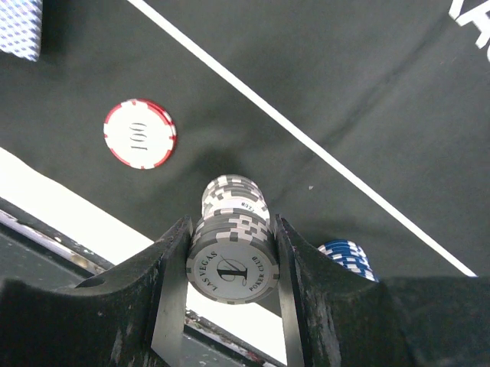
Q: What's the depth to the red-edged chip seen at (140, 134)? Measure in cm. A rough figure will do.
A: The red-edged chip seen at (140, 134) sits about 17 cm away.
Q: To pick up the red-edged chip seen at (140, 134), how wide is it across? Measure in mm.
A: Close to 40 mm.
